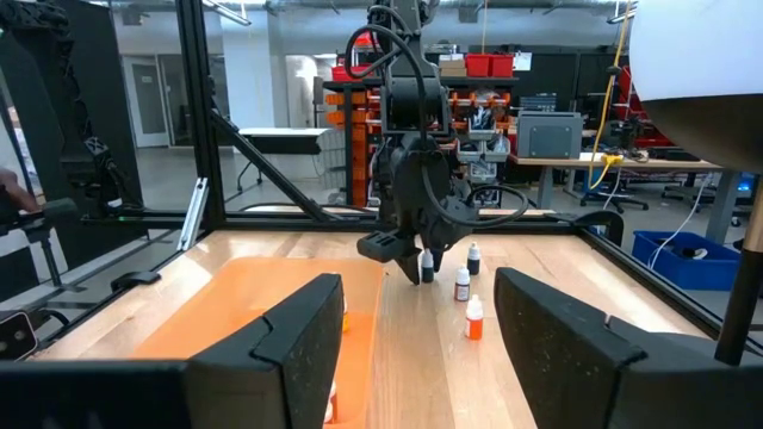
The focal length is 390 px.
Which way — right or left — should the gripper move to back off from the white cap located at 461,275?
left
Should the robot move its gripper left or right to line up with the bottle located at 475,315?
right
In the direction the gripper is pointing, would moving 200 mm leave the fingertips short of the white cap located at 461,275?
yes
